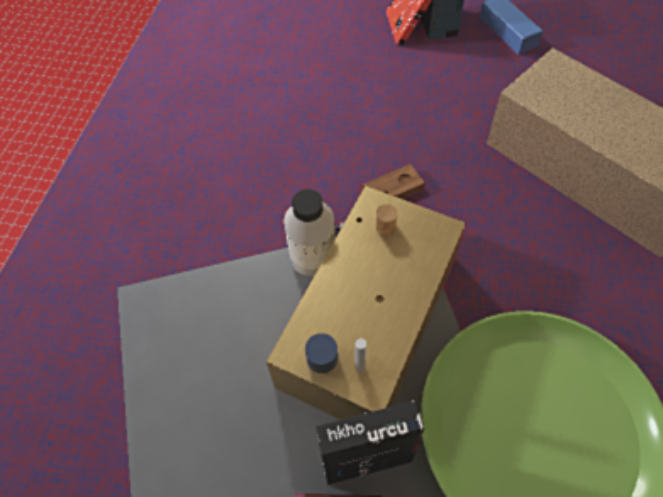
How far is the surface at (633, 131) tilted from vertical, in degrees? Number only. 90
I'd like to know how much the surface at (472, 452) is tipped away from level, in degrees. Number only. 0
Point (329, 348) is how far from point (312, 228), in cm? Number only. 13
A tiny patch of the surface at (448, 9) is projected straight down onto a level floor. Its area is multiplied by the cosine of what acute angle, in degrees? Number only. 90
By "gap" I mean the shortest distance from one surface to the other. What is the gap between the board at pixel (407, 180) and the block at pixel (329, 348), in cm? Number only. 2
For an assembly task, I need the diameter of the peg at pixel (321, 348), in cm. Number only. 3
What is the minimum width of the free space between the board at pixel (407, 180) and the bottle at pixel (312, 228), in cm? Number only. 7
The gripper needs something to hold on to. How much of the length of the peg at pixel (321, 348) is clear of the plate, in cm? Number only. 2
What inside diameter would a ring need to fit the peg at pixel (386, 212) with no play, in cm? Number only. 2
